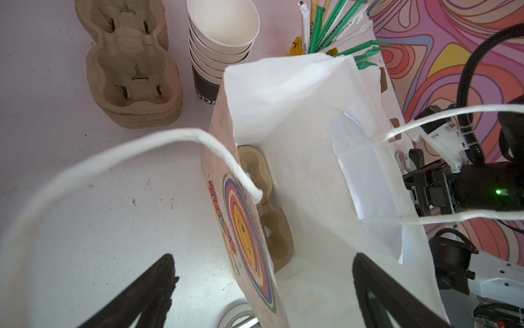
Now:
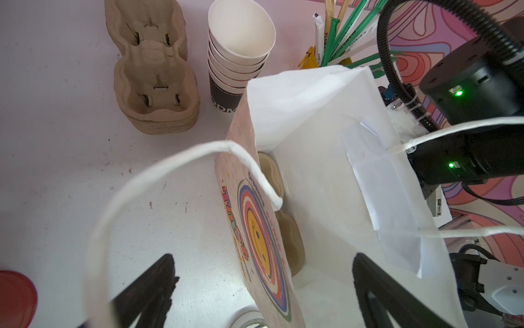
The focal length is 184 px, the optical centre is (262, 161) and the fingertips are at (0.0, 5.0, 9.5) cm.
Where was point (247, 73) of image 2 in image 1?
[231, 62]
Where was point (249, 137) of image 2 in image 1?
[228, 128]
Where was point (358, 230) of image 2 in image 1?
[343, 220]
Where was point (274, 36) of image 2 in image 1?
[257, 24]
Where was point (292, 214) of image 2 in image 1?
[280, 207]
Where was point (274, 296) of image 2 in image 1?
[260, 289]
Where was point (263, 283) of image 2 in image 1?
[250, 276]
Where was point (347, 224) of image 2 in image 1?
[334, 215]
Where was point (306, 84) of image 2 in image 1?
[288, 73]
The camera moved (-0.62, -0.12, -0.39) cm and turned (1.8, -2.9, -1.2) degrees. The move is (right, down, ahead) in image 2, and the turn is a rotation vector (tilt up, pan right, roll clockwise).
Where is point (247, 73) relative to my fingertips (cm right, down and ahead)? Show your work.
Same point in image 1: (231, 62)
Lens distortion: small
With the camera's turn undone = (231, 62) rotated by (-1.8, 2.9, 1.2) degrees = (243, 69)
Parallax in x = 243 - 247 = -4 px, too small to triangulate
Depth ≈ 26.0 cm
Right of the camera ≈ -2.2 cm
Down from the camera ≈ -11.7 cm
Offset = (right, down, depth) - fingertips = (-2.2, -11.7, 26.0) - (0.0, 5.0, 9.5) = (-2.2, -16.7, 16.5) cm
Between the fingers? no
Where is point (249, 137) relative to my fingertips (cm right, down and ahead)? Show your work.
Same point in image 1: (228, 128)
Lens distortion: small
With the camera's turn undone = (228, 128) rotated by (-1.8, 2.9, 1.2) degrees = (238, 134)
Parallax in x = 238 - 249 = -11 px
Pixels from centre = 238 - 262 = -24 px
Depth = (focal length × move right - pixels from centre × move ahead) / parallax = (184 × (-0.62) - (-24) × (-0.39)) / (-11) = (-114.08 - 9.36) / (-11) = -123.44 / (-11) = 11.2 cm
Right of the camera = (x - centre x) × depth / focal length = (249 - 262) × 11.2 / 184 = -0.8 cm
Down from the camera = (y - centre y) × depth / focal length = (137 - 161) × 11.2 / 184 = -1.5 cm
Offset = (right, down, depth) - fingertips = (-0.8, -1.5, 11.2) - (0.0, 5.0, 9.5) = (-0.8, -6.5, 1.7) cm
Between the fingers? no
